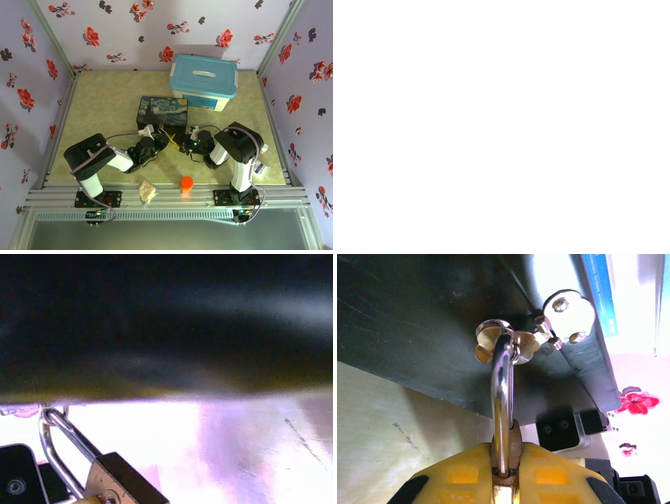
Which is the more faraway one, the surface at (195, 464) or the small brass padlock at (127, 495)? Return JSON.
Answer: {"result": "surface at (195, 464)"}
Is it more than 0.1m from the camera to the surface at (48, 487)? Return JSON.
Answer: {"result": true}
Which has the larger distance to the camera, the surface at (27, 456) or the surface at (260, 407)? Return JSON.
Answer: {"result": "surface at (27, 456)"}
What depth would a depth sensor at the camera report for the surface at (112, 483), in m? Return JSON.
Answer: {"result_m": 0.094}
dist the surface at (202, 419) to the surface at (195, 464), in m? Return JSON.
Answer: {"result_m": 0.063}
Estimate the camera's range to the surface at (202, 419). Measure in m. Return JSON.
Answer: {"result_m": 0.253}
Distance of the small brass padlock at (127, 495) relative to the surface at (27, 456), in m? Return JSON.
Answer: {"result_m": 0.112}
